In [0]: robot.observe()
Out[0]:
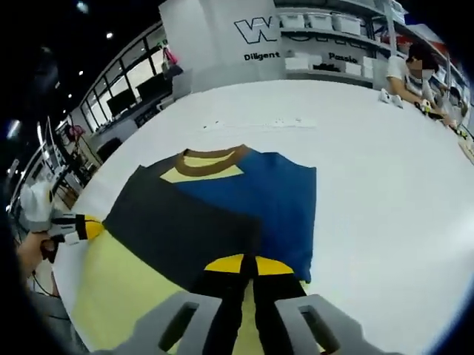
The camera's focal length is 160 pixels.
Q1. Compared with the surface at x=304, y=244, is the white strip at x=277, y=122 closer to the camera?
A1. no

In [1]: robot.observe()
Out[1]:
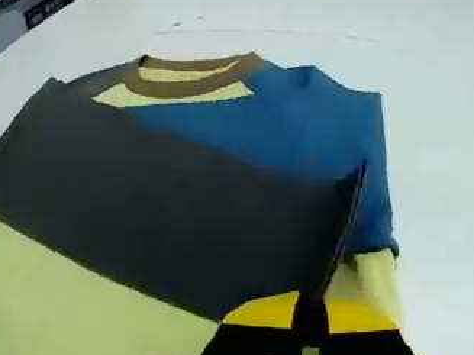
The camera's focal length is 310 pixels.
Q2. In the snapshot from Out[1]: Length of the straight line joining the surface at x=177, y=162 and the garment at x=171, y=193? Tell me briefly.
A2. roughly 2.3 centimetres

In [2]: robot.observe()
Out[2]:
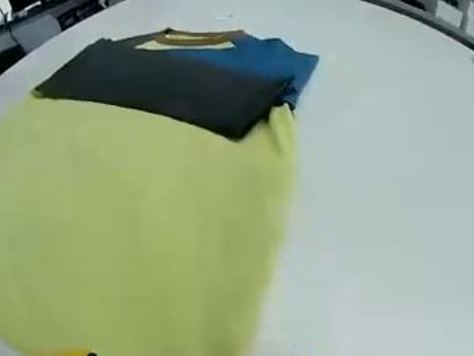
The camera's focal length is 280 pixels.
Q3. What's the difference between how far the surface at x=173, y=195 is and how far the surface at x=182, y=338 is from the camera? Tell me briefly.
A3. The gap is 5.8 centimetres.

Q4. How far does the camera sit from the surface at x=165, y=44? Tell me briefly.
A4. It's about 35.5 centimetres away.

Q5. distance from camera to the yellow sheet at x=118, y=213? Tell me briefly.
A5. It's 16.3 centimetres away.

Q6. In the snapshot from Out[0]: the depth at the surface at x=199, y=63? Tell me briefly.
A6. 178.0 centimetres.

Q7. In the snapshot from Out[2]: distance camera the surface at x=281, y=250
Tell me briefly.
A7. Its depth is about 14.8 centimetres.

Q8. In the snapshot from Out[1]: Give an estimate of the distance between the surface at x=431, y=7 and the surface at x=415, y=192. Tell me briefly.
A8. ~47.7 centimetres

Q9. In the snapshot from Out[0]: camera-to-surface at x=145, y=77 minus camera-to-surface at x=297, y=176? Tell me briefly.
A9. About 226.0 centimetres further away.

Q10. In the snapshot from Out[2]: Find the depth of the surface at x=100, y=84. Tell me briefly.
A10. Approximately 28.1 centimetres.

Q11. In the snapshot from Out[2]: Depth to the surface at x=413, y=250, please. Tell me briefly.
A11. The depth is 14.9 centimetres.

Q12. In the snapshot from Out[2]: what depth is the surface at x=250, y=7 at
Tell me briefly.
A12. Estimated at 52.3 centimetres.

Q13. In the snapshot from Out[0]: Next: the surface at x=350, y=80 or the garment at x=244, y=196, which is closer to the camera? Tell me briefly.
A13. the garment at x=244, y=196

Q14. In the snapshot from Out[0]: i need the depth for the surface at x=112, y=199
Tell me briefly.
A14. 25.0 centimetres.

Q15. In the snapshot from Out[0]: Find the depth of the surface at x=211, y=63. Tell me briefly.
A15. Looks like 180.2 centimetres.

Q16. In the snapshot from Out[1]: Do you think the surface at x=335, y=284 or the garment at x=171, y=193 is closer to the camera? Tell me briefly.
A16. The surface at x=335, y=284 is the nearer one.

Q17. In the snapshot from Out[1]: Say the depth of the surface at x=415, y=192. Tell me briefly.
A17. It's roughly 15.8 centimetres from the lens.

